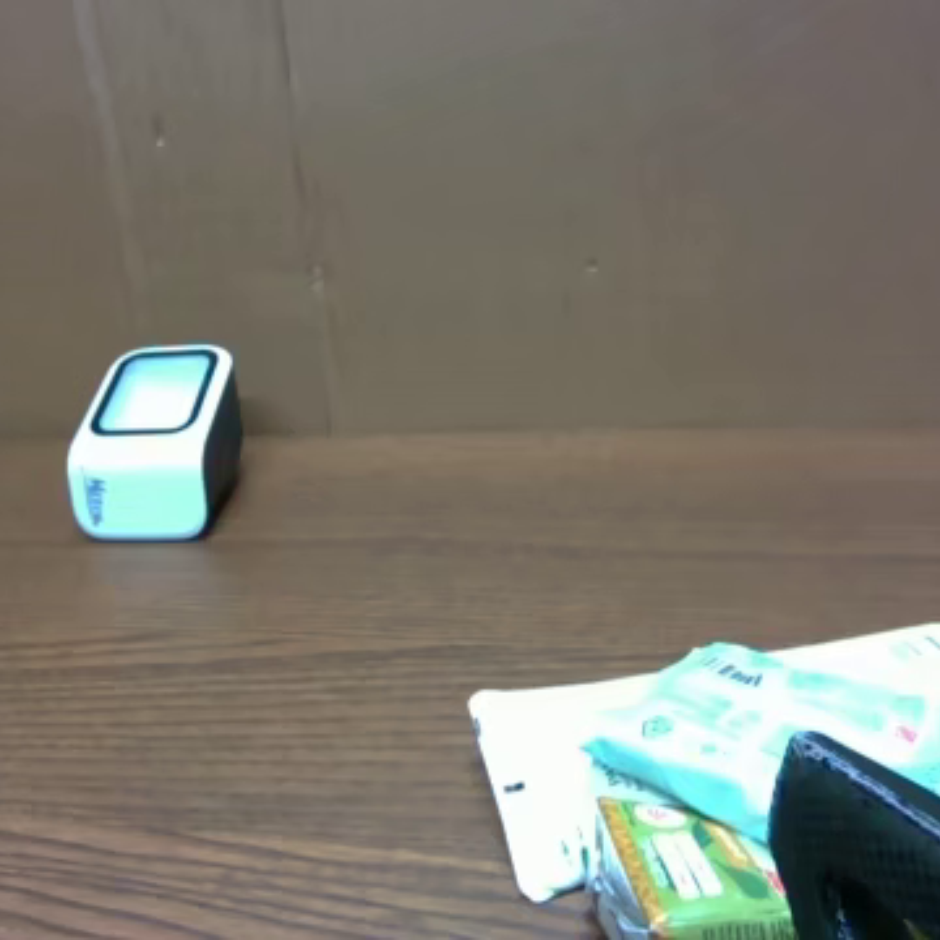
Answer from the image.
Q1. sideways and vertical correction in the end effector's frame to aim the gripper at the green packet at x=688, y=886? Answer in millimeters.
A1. Move the gripper 87 millimeters to the right and 123 millimeters down.

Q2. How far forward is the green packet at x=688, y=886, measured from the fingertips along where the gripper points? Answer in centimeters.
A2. About 8.6 centimeters, forward only.

